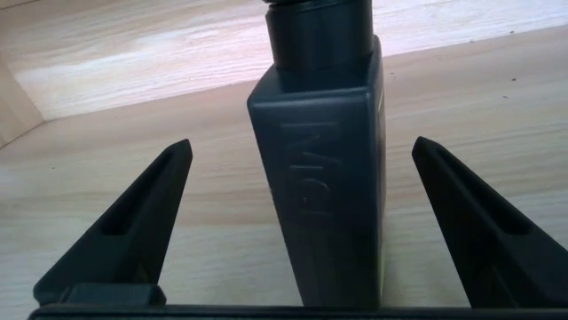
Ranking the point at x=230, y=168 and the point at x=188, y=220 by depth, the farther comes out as the point at x=230, y=168.
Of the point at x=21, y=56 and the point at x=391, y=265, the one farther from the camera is the point at x=21, y=56.
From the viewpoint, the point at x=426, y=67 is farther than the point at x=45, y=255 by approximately 6 in.
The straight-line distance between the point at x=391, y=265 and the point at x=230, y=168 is 5 in.
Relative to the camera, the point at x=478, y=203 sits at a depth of 3 in.
